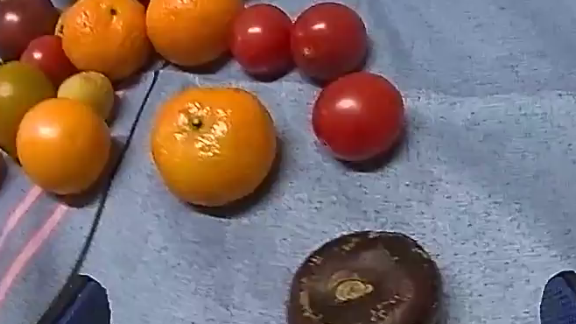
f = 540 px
Given that the red tomato at (360, 113) won't move, must the orange at (214, 137) go left or right to reach it? Right
Is the orange at (214, 137) wider than what fits between fingers that open to 2 centimetres? Return a boolean. True
With the gripper camera view in mind, would the red tomato at (360, 113) be narrower than 2 centimetres? Return a boolean. False
